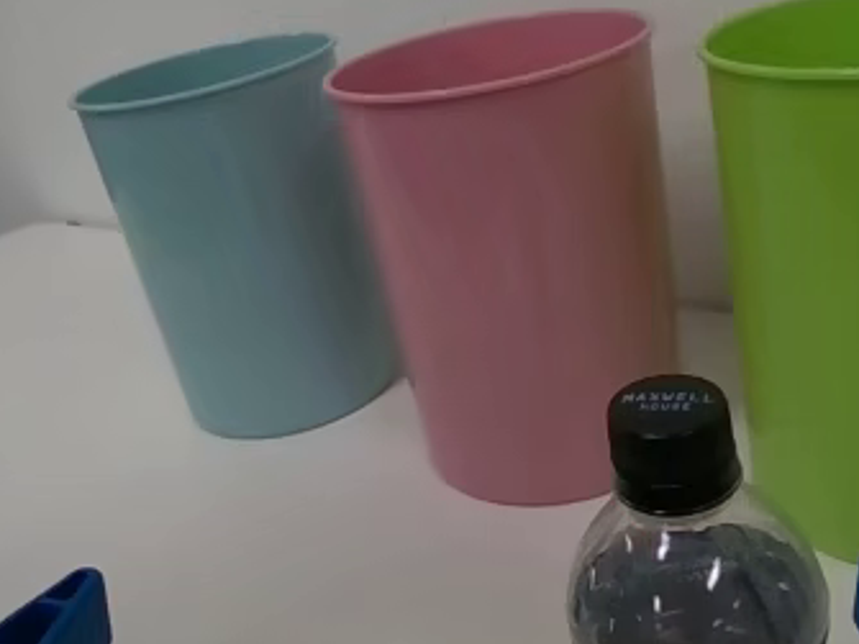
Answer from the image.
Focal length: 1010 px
Turning the camera which way, right or left, would fail to move the bottle at (698, 640) toward the centre of the frame?
a) left
b) right
Answer: a
With the least rotation, the arm should get the light blue bin at (237, 201) off the edge of the image. Should the camera yaw left or right?
a) right
b) left
Answer: a
Imagine arms parked at each side of the frame. Which arm, left or right, would need to stretch less to reach the light blue bin at (237, 201)?
a) left
b) right
Answer: a
